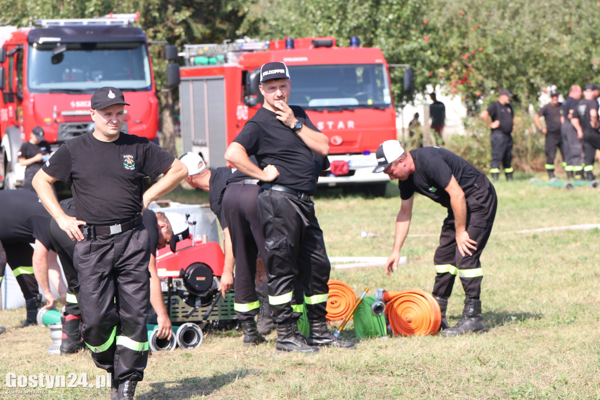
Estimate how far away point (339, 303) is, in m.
13.201
